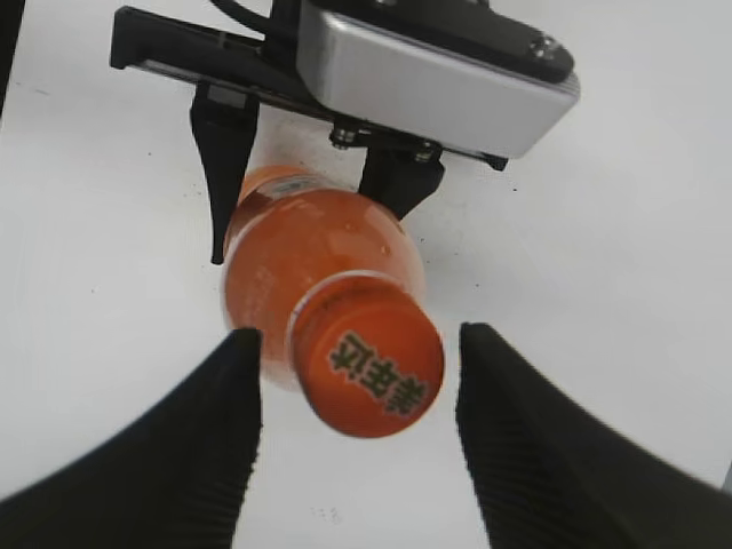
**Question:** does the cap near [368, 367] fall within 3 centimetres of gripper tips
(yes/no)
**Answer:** yes

